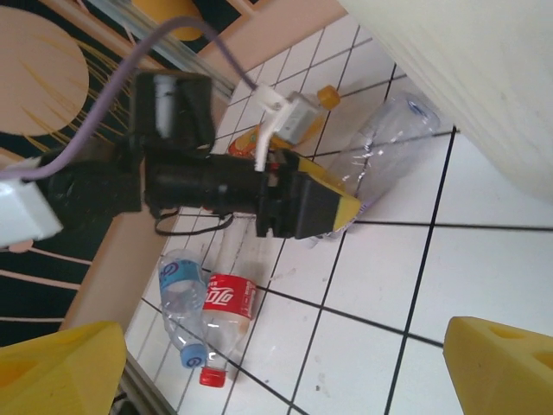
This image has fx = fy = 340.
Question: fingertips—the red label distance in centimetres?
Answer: Approximately 33 centimetres

